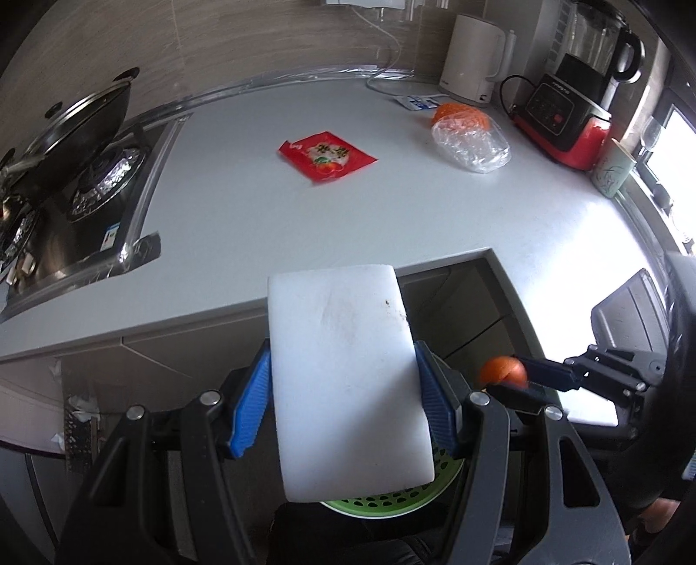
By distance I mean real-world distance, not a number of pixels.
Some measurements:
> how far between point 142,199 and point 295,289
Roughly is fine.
36 centimeters
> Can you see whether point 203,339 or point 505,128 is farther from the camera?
Point 505,128
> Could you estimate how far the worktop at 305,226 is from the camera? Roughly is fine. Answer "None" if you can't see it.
28 centimeters
